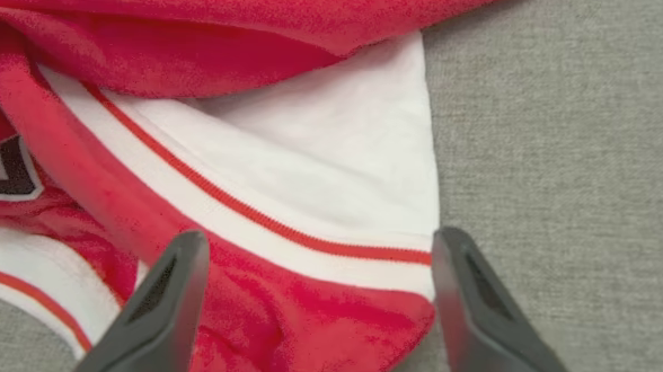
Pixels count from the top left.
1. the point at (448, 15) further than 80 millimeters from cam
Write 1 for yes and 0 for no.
1
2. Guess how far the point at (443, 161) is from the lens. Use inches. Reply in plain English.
The estimated depth of the point at (443, 161) from the camera is 6.2 inches.
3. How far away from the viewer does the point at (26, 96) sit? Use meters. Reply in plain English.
The depth of the point at (26, 96) is 0.140 meters.
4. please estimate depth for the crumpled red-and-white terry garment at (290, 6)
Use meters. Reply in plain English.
In camera coordinates, the crumpled red-and-white terry garment at (290, 6) has a depth of 0.167 meters.
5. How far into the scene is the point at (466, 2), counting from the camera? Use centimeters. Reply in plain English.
Along the camera's viewing axis, the point at (466, 2) is 19.0 centimeters out.
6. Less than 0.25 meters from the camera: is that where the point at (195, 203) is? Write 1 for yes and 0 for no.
1
